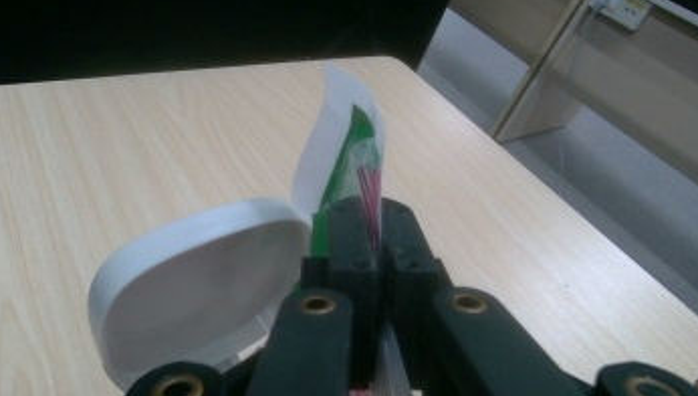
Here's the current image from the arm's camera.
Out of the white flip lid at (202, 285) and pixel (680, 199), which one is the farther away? pixel (680, 199)
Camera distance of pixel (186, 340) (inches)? 6.2
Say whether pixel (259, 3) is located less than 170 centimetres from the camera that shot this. Yes.
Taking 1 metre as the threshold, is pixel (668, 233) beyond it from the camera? Yes.
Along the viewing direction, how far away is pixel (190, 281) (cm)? 13.2
